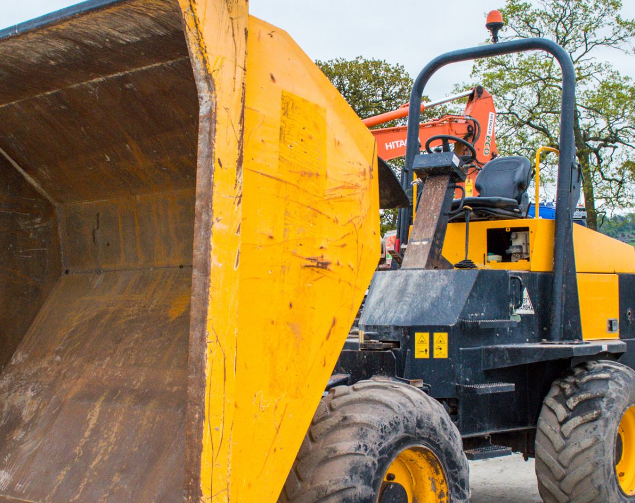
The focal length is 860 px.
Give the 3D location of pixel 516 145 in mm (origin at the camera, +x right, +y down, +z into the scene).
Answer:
(7258, -3866, 32096)

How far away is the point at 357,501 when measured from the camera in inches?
122

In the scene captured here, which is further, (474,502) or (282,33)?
(474,502)

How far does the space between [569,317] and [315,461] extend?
8.93 feet

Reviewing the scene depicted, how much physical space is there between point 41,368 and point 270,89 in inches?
75.5

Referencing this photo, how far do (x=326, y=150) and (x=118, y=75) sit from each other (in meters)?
0.97

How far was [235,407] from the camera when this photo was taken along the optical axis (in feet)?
8.79

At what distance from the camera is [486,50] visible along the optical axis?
18.3 feet

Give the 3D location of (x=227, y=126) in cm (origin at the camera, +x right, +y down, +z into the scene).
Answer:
(-29, -40, 276)

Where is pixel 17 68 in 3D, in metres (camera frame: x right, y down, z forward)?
(-1.25, -0.77, 3.56)

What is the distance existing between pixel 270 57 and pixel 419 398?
59.0 inches

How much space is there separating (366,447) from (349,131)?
1.23m

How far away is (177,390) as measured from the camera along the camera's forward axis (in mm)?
3536

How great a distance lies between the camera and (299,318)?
305 centimetres

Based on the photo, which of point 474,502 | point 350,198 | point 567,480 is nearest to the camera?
point 350,198

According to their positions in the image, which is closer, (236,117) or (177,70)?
(236,117)

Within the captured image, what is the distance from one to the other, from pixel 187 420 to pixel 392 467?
120 centimetres

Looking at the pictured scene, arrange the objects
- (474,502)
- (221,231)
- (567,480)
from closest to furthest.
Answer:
(221,231), (567,480), (474,502)

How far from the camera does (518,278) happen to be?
5.00 m

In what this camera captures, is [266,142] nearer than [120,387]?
Yes

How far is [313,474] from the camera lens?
3092mm

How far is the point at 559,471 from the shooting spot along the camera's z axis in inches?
189

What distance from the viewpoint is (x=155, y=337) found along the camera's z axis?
3813 mm
